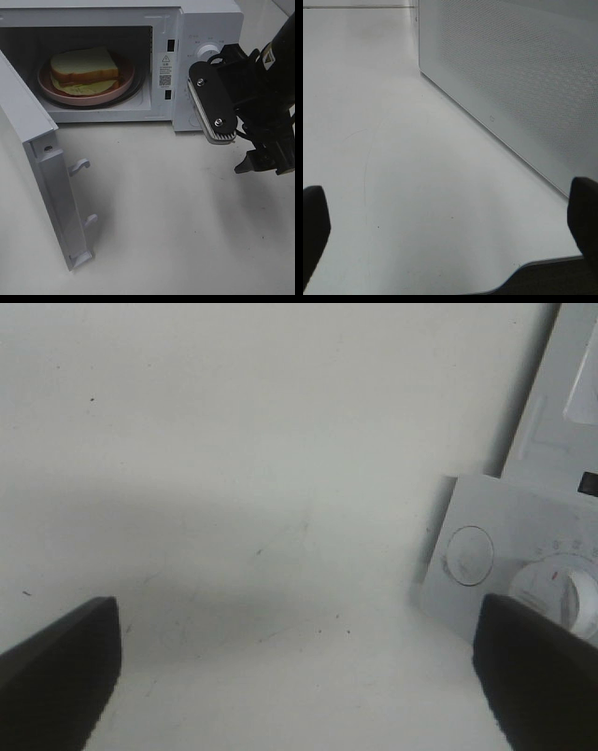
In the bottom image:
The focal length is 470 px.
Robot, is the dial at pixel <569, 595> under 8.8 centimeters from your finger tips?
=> no
